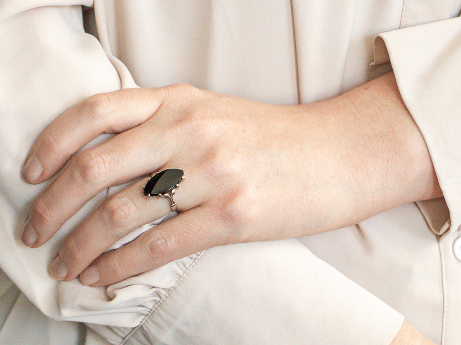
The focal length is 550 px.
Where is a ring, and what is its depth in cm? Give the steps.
Position in the image: (164, 184)
Edge pixels: (145, 197), (183, 172)
Size in the image = sqrt((183 - 145)**2 + (197 - 172)**2) = 45 px
Actual size ~ 2.0 cm
Depth = focal length * actual size / size in the image = 550 * 2.0 / 45 = 24.4 cm
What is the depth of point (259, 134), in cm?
26.8
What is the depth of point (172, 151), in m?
0.253
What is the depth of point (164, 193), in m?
0.242
